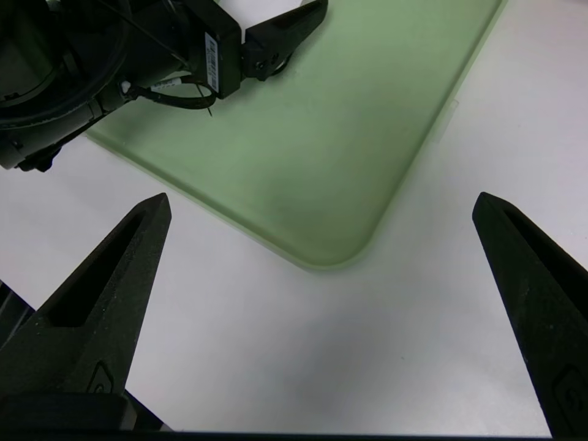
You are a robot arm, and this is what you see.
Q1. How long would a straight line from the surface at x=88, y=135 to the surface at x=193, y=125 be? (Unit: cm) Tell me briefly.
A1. About 9.9 cm, straight-line.

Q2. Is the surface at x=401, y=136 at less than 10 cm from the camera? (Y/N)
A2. N

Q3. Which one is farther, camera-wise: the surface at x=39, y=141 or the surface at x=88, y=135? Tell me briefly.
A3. Farther: the surface at x=88, y=135

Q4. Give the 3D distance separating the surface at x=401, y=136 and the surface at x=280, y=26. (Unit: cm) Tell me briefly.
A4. Roughly 10.2 cm in a straight line.

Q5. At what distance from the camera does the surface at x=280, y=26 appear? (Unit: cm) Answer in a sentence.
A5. I'd say 23.5 cm.

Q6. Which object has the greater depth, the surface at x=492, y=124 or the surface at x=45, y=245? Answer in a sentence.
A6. I'd go with the surface at x=45, y=245.

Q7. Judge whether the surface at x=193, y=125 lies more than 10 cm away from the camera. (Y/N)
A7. Y

